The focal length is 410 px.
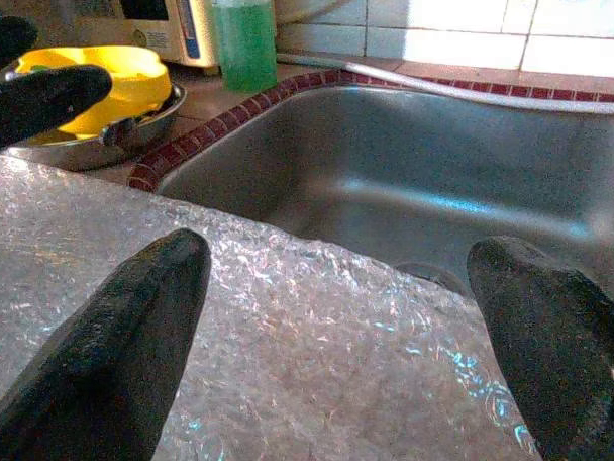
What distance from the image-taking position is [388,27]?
0.505m

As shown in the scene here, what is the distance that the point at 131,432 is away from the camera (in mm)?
63

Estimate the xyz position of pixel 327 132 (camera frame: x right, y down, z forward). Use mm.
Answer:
(25, -119, 494)

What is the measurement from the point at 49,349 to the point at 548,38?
53.1 cm

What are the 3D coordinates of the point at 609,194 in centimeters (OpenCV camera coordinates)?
(29.8, -3.5, 39.5)

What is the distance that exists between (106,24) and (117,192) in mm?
354

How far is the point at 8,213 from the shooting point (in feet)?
0.744

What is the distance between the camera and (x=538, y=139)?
1.337ft

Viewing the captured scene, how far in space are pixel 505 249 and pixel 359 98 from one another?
41.6cm

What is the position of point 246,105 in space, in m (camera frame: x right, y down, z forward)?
(-0.061, -0.126, 0.407)

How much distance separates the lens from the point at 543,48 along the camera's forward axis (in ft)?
1.449

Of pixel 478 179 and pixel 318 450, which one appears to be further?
pixel 478 179

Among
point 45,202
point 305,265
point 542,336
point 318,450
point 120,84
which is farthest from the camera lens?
point 120,84

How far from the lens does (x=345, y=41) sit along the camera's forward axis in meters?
0.537

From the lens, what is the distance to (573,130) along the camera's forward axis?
0.388 metres

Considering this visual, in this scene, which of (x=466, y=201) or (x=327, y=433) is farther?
(x=466, y=201)

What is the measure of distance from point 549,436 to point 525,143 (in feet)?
1.344

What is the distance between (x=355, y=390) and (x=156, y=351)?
75 mm

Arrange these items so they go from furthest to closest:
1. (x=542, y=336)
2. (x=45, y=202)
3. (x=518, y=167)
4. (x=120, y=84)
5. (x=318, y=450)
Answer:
(x=518, y=167), (x=120, y=84), (x=45, y=202), (x=318, y=450), (x=542, y=336)

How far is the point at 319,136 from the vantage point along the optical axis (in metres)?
0.493

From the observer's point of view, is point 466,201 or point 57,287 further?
point 466,201

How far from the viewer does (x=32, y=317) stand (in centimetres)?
16.1
